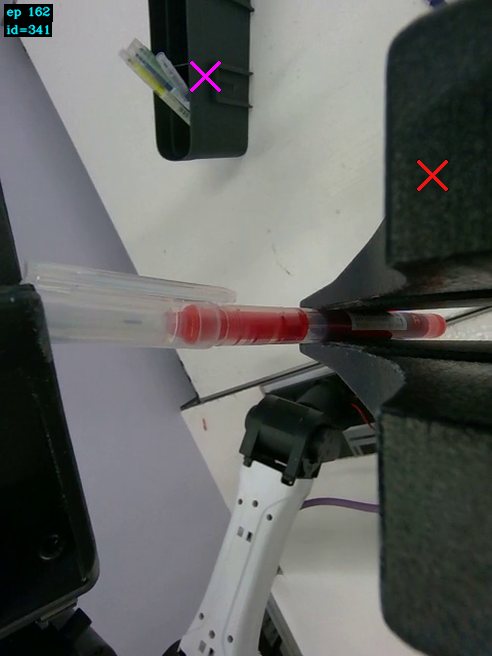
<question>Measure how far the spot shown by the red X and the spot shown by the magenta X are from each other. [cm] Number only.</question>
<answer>43.1</answer>
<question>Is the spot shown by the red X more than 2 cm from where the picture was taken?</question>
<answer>Yes.</answer>
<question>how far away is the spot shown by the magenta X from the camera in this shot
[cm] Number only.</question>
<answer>39.2</answer>
